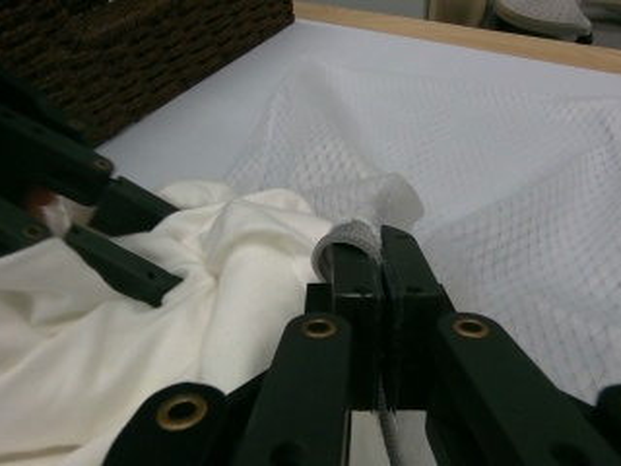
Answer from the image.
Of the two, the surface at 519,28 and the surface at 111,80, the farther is the surface at 519,28.
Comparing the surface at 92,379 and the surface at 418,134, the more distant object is the surface at 418,134.
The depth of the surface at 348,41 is 398 millimeters.
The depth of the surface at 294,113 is 315 millimeters.
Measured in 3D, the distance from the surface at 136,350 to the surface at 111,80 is 250 millimeters.
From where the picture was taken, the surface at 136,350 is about 122 millimeters away.
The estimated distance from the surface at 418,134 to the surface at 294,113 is 94 millimeters.
